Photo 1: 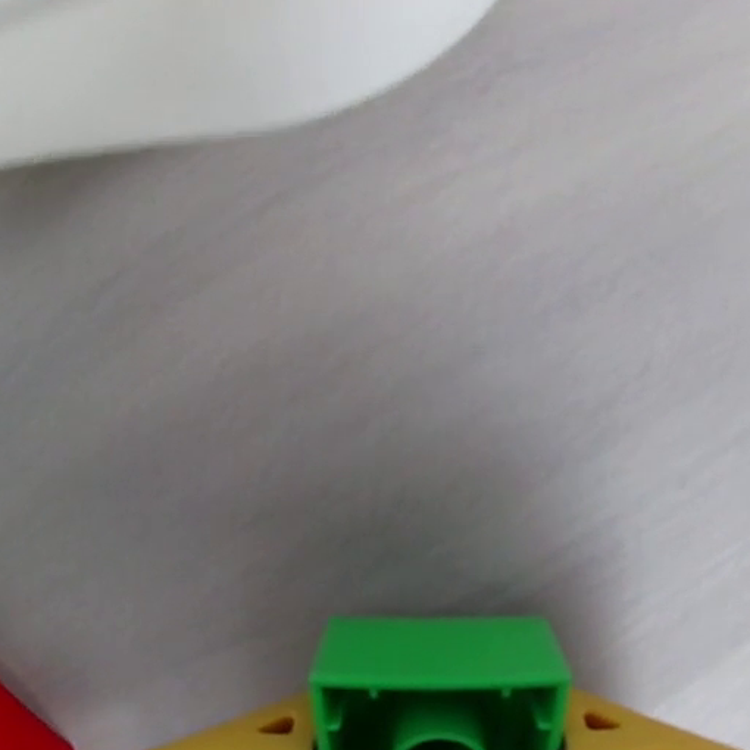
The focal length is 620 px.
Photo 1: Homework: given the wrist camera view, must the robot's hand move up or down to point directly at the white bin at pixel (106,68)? up
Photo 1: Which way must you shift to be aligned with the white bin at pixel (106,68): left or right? left
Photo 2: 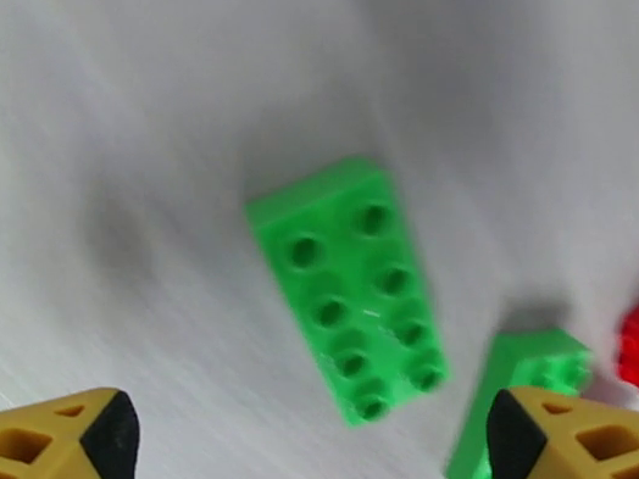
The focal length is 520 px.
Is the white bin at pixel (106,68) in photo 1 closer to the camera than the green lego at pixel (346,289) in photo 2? yes
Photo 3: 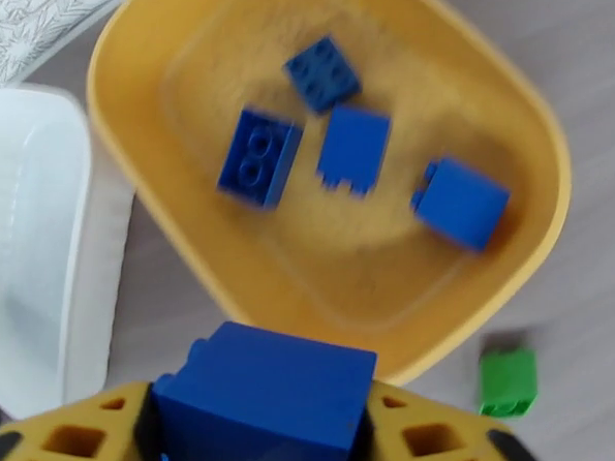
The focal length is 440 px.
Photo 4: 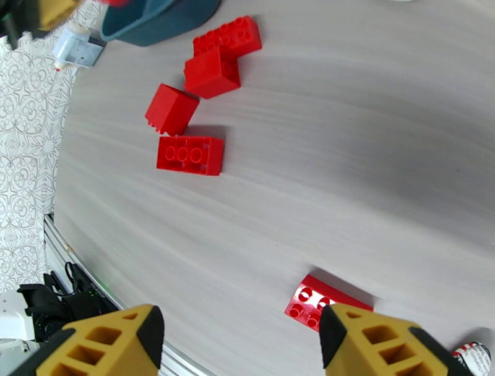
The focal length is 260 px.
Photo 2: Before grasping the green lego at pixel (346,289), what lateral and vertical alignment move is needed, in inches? 0.4 to the right, 0.5 up
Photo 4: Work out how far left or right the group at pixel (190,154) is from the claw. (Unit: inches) 2.0 to the left
